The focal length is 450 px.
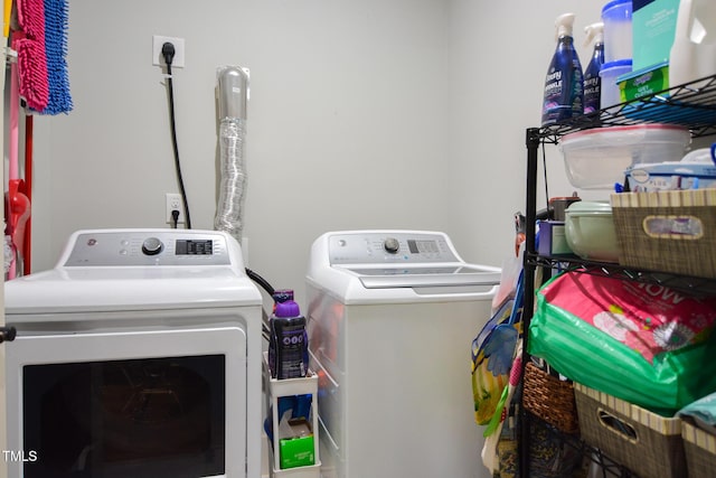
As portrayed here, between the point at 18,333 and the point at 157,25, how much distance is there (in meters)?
1.41

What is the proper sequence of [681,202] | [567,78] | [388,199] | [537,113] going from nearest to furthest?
1. [681,202]
2. [567,78]
3. [537,113]
4. [388,199]

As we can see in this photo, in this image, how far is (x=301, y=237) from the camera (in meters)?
2.11

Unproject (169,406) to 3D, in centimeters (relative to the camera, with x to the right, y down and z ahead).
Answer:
(-49, 44, 118)

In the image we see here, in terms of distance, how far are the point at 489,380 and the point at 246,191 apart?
1289 mm

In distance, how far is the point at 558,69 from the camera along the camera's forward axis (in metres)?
1.09

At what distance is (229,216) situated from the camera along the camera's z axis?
1.84 meters

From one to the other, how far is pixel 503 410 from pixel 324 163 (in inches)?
53.7

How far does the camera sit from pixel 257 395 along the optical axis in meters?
1.17

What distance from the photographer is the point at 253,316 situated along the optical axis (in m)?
1.16

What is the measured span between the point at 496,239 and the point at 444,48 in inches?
41.7

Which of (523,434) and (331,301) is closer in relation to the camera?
(523,434)

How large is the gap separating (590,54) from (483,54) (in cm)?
64

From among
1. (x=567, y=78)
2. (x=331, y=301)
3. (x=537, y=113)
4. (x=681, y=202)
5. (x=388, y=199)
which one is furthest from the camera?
(x=388, y=199)

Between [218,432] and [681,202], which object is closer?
[681,202]

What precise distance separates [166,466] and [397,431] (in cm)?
63

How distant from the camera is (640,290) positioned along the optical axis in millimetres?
915

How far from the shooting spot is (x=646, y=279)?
2.82 feet

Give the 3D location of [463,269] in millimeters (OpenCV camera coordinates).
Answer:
(399, 114, 1709)

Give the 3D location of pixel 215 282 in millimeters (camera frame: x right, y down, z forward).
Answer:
(-374, 114, 1185)

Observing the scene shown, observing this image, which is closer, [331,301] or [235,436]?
[235,436]

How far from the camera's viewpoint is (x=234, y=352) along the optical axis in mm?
1142

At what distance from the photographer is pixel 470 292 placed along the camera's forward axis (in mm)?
1377
